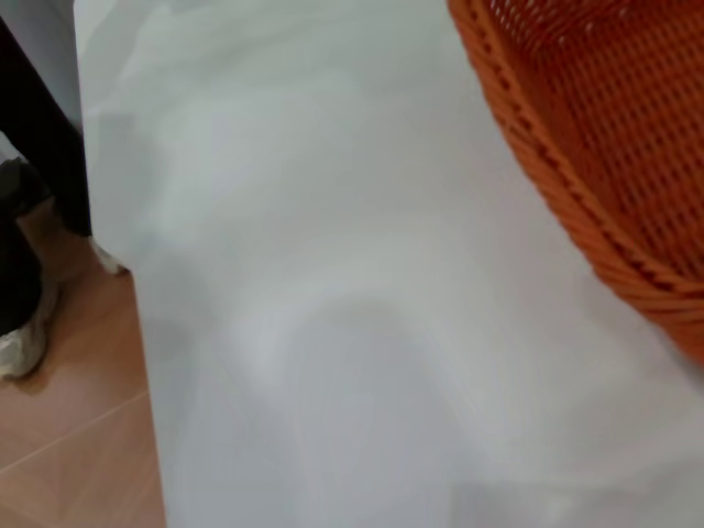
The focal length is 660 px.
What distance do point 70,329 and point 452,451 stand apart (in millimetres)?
1324

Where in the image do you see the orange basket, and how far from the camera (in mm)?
(600,144), 379 mm

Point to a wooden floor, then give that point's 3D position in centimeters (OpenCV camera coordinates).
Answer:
(77, 439), at (-53.7, 33.2, 128.2)

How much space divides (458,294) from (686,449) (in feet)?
0.416

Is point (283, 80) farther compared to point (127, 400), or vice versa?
point (127, 400)

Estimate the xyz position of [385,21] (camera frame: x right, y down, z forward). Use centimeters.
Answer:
(1.9, -18.3, 50.1)

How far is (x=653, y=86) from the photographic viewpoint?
38.9 cm

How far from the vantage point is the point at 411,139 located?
42.6 centimetres

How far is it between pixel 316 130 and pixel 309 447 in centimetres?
22.3

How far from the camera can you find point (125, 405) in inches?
50.75

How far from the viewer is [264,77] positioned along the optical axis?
509mm

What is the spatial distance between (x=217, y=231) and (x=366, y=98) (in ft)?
0.452

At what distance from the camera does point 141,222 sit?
46.2 centimetres

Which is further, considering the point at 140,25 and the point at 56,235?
the point at 56,235

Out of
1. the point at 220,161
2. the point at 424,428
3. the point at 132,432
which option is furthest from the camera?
the point at 132,432

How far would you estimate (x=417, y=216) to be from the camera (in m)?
0.391

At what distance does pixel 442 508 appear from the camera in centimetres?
29.9

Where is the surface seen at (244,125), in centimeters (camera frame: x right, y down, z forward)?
(-8.3, -10.1, 48.4)

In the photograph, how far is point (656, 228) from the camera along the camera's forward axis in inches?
13.51
